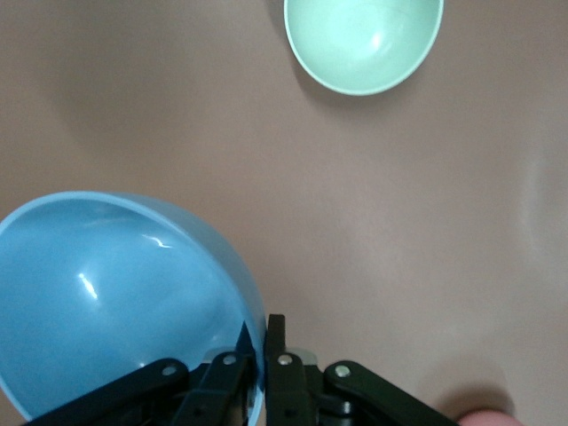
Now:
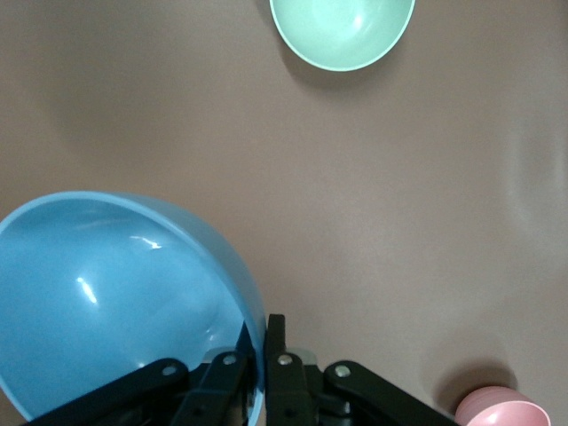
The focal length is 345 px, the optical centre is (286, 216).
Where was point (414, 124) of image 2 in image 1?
[429, 148]
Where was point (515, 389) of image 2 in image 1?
[511, 415]
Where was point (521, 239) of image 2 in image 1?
[530, 268]
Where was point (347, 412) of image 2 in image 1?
on the gripper
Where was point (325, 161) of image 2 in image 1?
[333, 180]
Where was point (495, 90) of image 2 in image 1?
[516, 116]
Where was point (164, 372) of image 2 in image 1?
on the gripper
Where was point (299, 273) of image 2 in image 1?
[300, 291]
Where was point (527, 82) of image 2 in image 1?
[551, 110]
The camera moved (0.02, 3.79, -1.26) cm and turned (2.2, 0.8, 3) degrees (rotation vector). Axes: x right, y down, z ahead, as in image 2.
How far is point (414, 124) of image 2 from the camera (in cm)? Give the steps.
In image 1: (429, 148)
Lens distortion: small
With the camera's turn undone = (429, 148) rotated by (-2.2, -0.8, -3) degrees = (419, 155)
Parallax in y = 155 - 124 = 31 px
Pixels from centre = 155 - 216 = -61 px
Depth = (focal length × move down - pixels from centre × move ahead) / parallax = (345 × 3.79 - (-61) × (-1.26)) / 31 = (1307.55 - 76.86) / 31 = 1230.69 / 31 = 39.7 cm
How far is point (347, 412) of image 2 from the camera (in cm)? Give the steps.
In image 1: it moves with the camera, so can't triangulate
Depth by eye ≈ 10.7 cm
